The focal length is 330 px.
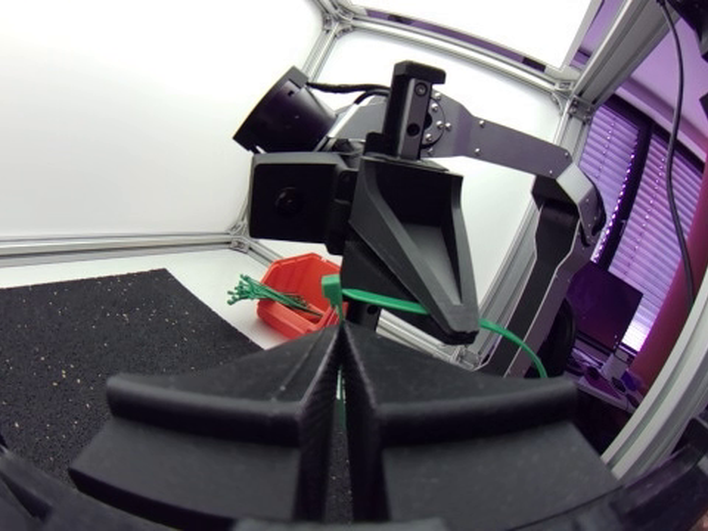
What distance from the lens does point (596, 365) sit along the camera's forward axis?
4.669ft

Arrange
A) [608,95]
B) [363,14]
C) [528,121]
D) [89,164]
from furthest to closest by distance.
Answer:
[363,14], [528,121], [608,95], [89,164]

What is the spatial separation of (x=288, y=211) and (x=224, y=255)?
0.757m

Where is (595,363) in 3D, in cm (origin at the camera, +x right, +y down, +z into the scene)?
(132.1, 56.2, 143.2)

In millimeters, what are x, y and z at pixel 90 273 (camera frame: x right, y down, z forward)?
(-475, 25, 470)

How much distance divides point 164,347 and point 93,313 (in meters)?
0.124

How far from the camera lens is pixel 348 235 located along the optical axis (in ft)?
0.551

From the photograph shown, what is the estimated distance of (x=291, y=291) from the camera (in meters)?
0.762

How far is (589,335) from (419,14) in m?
1.768

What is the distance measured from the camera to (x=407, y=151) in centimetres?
14.9

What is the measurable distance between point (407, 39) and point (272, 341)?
826mm

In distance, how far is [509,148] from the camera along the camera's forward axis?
11.23 inches

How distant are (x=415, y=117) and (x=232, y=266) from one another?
77.2cm

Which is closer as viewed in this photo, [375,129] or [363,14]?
[375,129]

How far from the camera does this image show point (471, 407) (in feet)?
0.132

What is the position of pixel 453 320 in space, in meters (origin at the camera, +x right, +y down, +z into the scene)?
(0.030, 0.017, 0.096)

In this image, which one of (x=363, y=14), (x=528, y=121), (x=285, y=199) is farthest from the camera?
(x=363, y=14)

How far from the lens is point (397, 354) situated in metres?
0.072

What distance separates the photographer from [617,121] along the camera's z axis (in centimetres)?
188.5

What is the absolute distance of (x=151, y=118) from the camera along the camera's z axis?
53.2 centimetres

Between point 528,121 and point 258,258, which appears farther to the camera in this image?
point 258,258

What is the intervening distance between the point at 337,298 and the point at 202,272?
2.292 feet

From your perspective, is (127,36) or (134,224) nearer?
(127,36)
